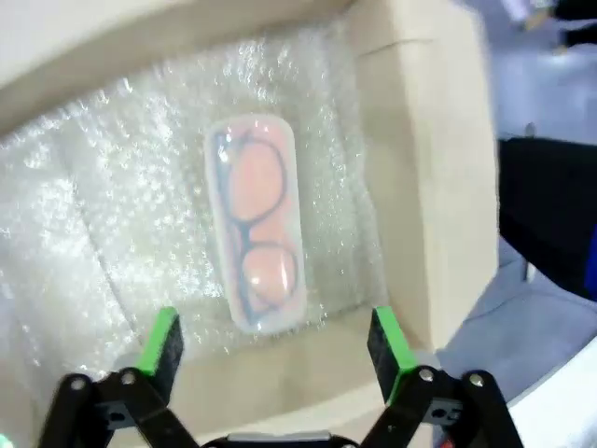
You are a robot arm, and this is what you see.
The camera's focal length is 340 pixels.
### Before I do anything, I need to know how wide the pink case is. Answer in m. Number only.
0.058

### Which is the far one, the bubble wrap or the open cardboard box?
bubble wrap

### Estimate the camera's range to the pink case. Answer in m. Number only.
0.235

